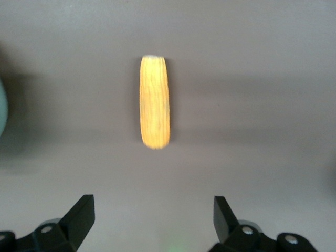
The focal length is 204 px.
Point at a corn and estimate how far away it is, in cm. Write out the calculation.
Position in the image: (155, 102)
Endpoints: (152, 55), (156, 149)
Size in pixels = √((156 - 152)² + (149 - 55)²) = 94 px
Real size ≈ 15.6 cm
Depth = focal length × real size / size in pixels = 204 × 15.6 / 94 = 33.9 cm
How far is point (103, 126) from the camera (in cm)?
38.7
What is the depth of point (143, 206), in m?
0.47
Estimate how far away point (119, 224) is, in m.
0.49
